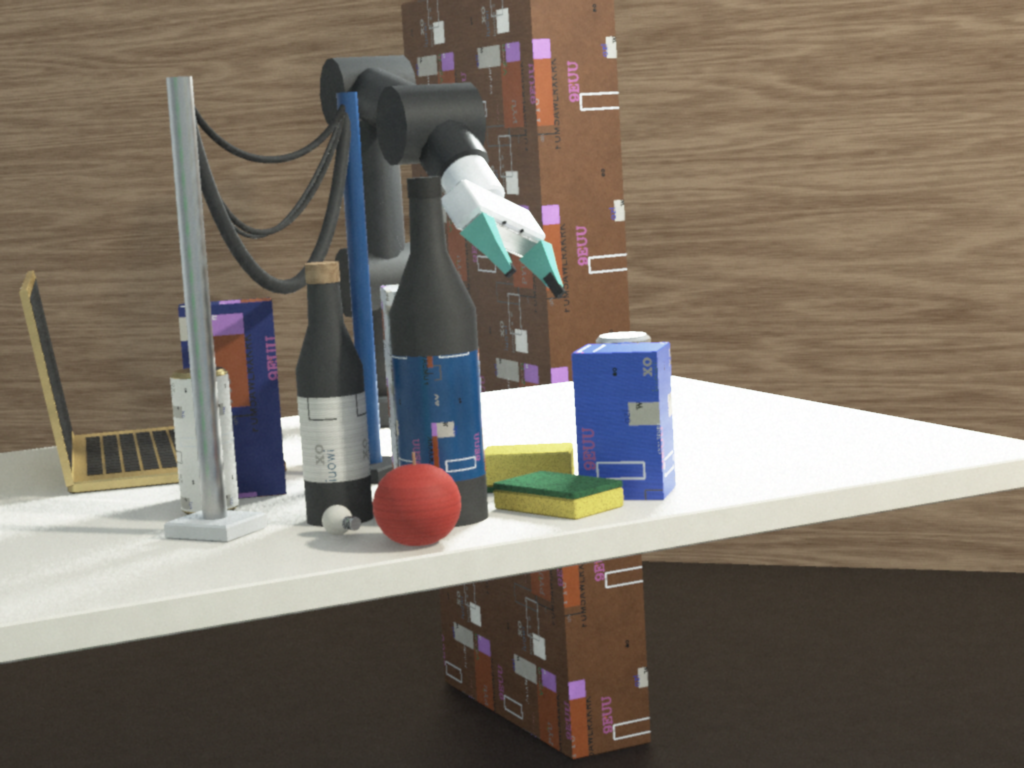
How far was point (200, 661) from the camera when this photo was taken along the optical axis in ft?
14.870

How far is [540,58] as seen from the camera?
3.483 meters

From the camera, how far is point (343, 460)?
161.8cm

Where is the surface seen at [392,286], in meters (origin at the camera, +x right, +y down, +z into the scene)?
(-0.110, -0.090, 1.699)

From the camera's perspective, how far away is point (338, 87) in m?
2.119

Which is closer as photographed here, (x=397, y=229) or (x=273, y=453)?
(x=273, y=453)

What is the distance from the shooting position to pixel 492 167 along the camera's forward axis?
3695 mm

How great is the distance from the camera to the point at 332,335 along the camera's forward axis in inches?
63.52

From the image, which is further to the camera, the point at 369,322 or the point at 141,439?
the point at 141,439

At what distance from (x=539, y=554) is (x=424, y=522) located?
0.351ft

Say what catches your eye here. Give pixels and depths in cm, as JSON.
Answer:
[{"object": "box", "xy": [625, 417], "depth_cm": 165.2}]

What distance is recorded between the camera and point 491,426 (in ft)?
6.980

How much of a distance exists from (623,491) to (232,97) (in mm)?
4114

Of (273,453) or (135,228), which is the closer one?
(273,453)

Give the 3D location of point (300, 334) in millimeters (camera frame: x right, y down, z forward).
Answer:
(-642, -150, 5587)

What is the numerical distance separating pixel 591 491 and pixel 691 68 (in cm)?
359.2

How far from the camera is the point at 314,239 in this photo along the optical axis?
5523 mm

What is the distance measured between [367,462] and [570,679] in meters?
2.084
